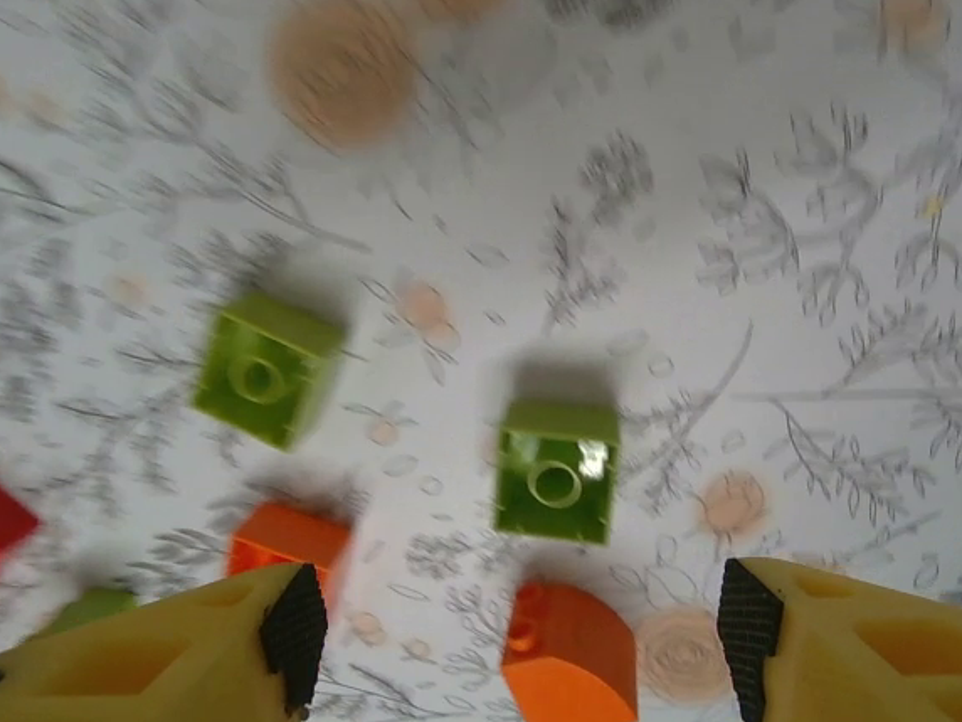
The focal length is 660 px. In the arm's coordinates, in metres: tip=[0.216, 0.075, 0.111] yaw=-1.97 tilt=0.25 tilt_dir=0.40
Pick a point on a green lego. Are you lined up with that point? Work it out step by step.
Green lego: at (555, 470)
Going straight down, the gripper lands at: (579, 376)
Offset right in the picture ≈ -0.004 m
Offset up in the picture ≈ -0.021 m
Picture right, in the arm's axes = (cos(yaw), sin(yaw)) = (cos(-1.97), sin(-1.97)) = (-0.389, -0.921)
Picture up, in the arm's axes = (-sin(yaw), cos(yaw)) = (0.921, -0.389)
Move = offset right × picture right + offset up × picture up = -0.004 × (-0.389, -0.921) + (-0.021) × (0.921, -0.389) = (-0.018, 0.012) m
Goal = tip + move = (0.216, 0.075) + (-0.018, 0.012) = (0.198, 0.087) m
Distance to move = √((-0.018)² + 0.012²) = 0.022 m
Lined up (within 0.02 m)? 0.022 ≥ 0.02, so no
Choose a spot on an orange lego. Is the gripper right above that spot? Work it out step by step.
Orange lego: at (569, 660)
Going straight down, the gripper lands at: (579, 376)
Offset right in the picture ≈ 0.001 m
Offset up in the picture ≈ -0.074 m
Picture right, in the arm's axes = (cos(yaw), sin(yaw)) = (cos(-1.97), sin(-1.97)) = (-0.389, -0.921)
Picture up, in the arm's axes = (-sin(yaw), cos(yaw)) = (0.921, -0.389)
Move = offset right × picture right + offset up × picture up = 0.001 × (-0.389, -0.921) + (-0.074) × (0.921, -0.389) = (-0.069, 0.028) m
Goal = tip + move = (0.216, 0.075) + (-0.069, 0.028) = (0.147, 0.103) m
Distance to move = √((-0.069)² + 0.028²) = 0.074 m
Lined up (within 0.02 m)? 0.074 ≥ 0.02, so no
